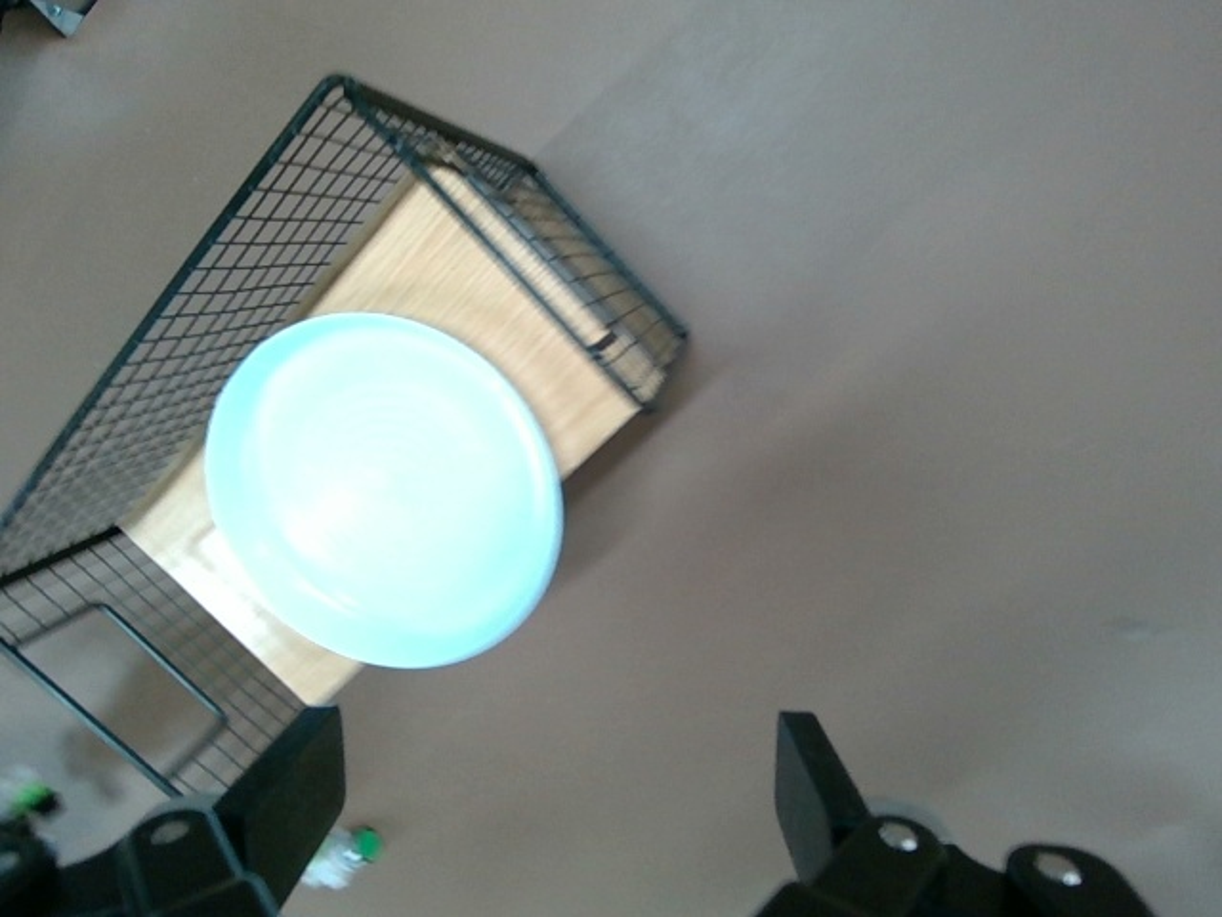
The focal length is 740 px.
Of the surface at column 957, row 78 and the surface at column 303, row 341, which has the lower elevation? The surface at column 957, row 78 is lower.
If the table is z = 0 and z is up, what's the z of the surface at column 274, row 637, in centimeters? It's 14.7 cm up.
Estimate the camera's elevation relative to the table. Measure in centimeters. It's 50.2 cm up.
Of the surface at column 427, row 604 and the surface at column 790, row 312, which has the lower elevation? It's the surface at column 790, row 312.
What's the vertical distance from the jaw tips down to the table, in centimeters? The drop is 36.5 cm.
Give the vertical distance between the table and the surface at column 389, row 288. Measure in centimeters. Its height is 16.1 cm.
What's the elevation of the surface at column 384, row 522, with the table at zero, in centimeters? It's 16.1 cm up.
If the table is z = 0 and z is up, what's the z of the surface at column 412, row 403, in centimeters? It's 16.6 cm up.
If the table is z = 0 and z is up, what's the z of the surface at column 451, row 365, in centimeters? It's 17.1 cm up.
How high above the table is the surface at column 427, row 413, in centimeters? It's 16.5 cm up.
